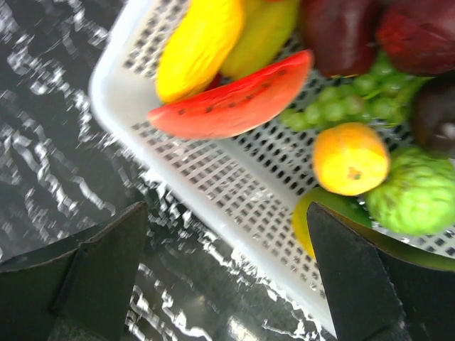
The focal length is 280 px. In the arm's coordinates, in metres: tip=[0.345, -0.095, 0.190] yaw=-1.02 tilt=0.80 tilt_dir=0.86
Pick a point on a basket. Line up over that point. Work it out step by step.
Basket: pixel (244, 182)
Where the gripper would land: (274, 173)
Offset right in the image ≈ -0.025 m
Offset up in the image ≈ -0.007 m
Image right, in the arm's axes = (cos(yaw), sin(yaw)) = (cos(-1.02), sin(-1.02)) = (0.523, -0.852)
Image up, in the arm's axes = (-sin(yaw), cos(yaw)) = (0.852, 0.523)
Move = offset right * image right + offset up * image up = -0.025 * (0.523, -0.852) + (-0.007) * (0.852, 0.523) = (-0.019, 0.018) m
Goal = tip + move = (0.345, -0.095) + (-0.019, 0.018) = (0.326, -0.077) m
Length of the move = sqrt((-0.019)^2 + 0.018^2) = 0.026 m
Already lined up (within 0.02 m)? 0.026 >= 0.02, so no
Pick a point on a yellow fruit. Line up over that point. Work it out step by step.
Yellow fruit: pixel (351, 161)
Where the gripper would land: (274, 173)
Offset right in the image ≈ 0.072 m
Offset up in the image ≈ 0.019 m
Image right, in the arm's axes = (cos(yaw), sin(yaw)) = (cos(-1.02), sin(-1.02)) = (0.523, -0.852)
Image up, in the arm's axes = (-sin(yaw), cos(yaw)) = (0.852, 0.523)
Move = offset right * image right + offset up * image up = 0.072 * (0.523, -0.852) + 0.019 * (0.852, 0.523) = (0.054, -0.051) m
Goal = tip + move = (0.345, -0.095) + (0.054, -0.051) = (0.399, -0.146) m
Length of the move = sqrt(0.054^2 + (-0.051)^2) = 0.074 m
Already lined up (within 0.02 m)? 0.074 >= 0.02, so no
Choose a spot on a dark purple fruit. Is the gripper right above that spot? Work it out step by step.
Dark purple fruit: pixel (431, 120)
Where the gripper would land: (274, 173)
Offset right in the image ≈ 0.121 m
Offset up in the image ≈ 0.050 m
Image right, in the arm's axes = (cos(yaw), sin(yaw)) = (cos(-1.02), sin(-1.02)) = (0.523, -0.852)
Image up, in the arm's axes = (-sin(yaw), cos(yaw)) = (0.852, 0.523)
Move = offset right * image right + offset up * image up = 0.121 * (0.523, -0.852) + 0.050 * (0.852, 0.523) = (0.106, -0.077) m
Goal = tip + move = (0.345, -0.095) + (0.106, -0.077) = (0.451, -0.172) m
Length of the move = sqrt(0.106^2 + (-0.077)^2) = 0.131 m
Lined up (within 0.02 m)? 0.131 >= 0.02, so no
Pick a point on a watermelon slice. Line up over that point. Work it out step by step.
Watermelon slice: pixel (225, 111)
Where the gripper would land: (274, 173)
Offset right in the image ≈ -0.038 m
Offset up in the image ≈ 0.064 m
Image right, in the arm's axes = (cos(yaw), sin(yaw)) = (cos(-1.02), sin(-1.02)) = (0.523, -0.852)
Image up, in the arm's axes = (-sin(yaw), cos(yaw)) = (0.852, 0.523)
Move = offset right * image right + offset up * image up = -0.038 * (0.523, -0.852) + 0.064 * (0.852, 0.523) = (0.035, 0.066) m
Goal = tip + move = (0.345, -0.095) + (0.035, 0.066) = (0.380, -0.029) m
Length of the move = sqrt(0.035^2 + 0.066^2) = 0.075 m
Already lined up (within 0.02 m)? 0.075 >= 0.02, so no
